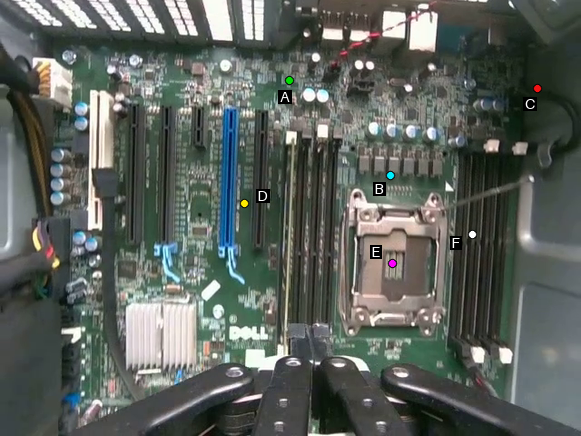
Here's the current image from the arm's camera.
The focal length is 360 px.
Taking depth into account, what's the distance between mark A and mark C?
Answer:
0.171m
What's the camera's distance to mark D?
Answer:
0.243m
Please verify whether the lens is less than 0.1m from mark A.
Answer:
no
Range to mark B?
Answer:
0.249m
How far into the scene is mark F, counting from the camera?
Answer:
0.250m
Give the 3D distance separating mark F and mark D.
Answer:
0.161m
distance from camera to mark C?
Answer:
0.242m
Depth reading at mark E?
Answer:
0.250m
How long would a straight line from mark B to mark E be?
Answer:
0.062m
